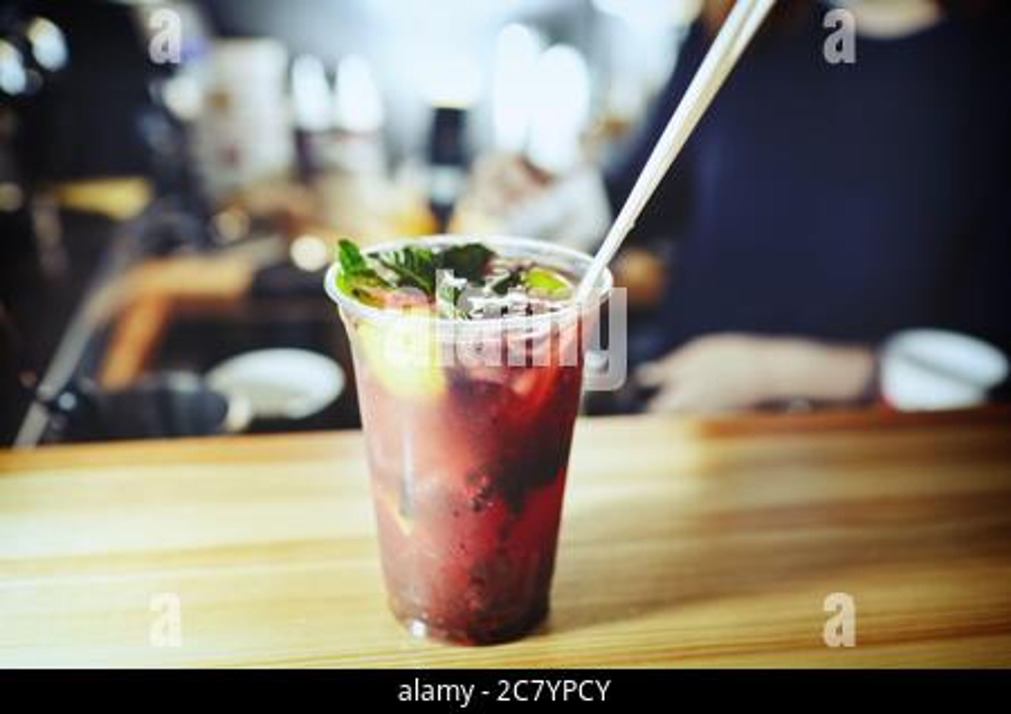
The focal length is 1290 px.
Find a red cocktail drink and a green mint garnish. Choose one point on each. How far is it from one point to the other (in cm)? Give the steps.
Red cocktail drink: at (468, 450), depth: about 43.9 cm
Green mint garnish: at (358, 275), depth: about 44.9 cm
Offset in the image plane: about 7.1 cm
Depth offset = 44.9 - 43.9 = 1.0 cm
Straight-line distance = sqrt(offset in the image plane^2 + depth offset^2) = sqrt(7.1^2 + 1.0^2) = 7.2 cm
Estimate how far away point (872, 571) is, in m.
0.49
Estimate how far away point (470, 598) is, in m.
0.46
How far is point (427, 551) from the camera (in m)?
0.45
